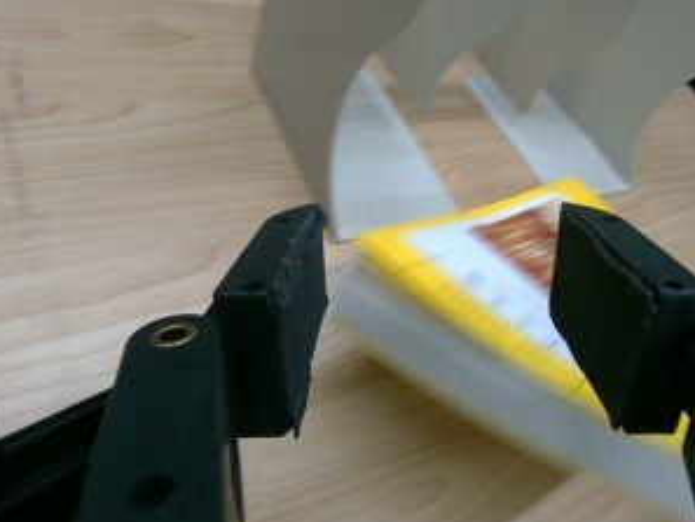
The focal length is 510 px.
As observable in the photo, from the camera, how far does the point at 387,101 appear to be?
1.112ft

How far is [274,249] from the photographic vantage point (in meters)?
0.08

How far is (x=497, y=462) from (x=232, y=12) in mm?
320

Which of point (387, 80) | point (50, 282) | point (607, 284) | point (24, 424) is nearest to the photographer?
point (607, 284)

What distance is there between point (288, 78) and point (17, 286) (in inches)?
6.04

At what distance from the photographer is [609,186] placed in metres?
0.36

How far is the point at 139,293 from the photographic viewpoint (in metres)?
0.21

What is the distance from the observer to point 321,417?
20.2 centimetres

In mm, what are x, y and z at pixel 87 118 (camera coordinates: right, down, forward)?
(-124, -69, 260)

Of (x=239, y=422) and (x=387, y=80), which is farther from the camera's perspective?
(x=387, y=80)

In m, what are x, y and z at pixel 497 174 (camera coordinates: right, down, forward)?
(0.100, -0.058, 0.330)

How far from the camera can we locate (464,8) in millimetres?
262

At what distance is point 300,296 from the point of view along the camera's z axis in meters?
0.08

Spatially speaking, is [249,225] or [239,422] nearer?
[239,422]

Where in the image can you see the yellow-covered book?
(520, 293)

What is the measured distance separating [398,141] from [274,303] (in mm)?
262

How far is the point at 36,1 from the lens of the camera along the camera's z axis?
0.980 ft

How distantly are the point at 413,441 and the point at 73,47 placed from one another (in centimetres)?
26.5
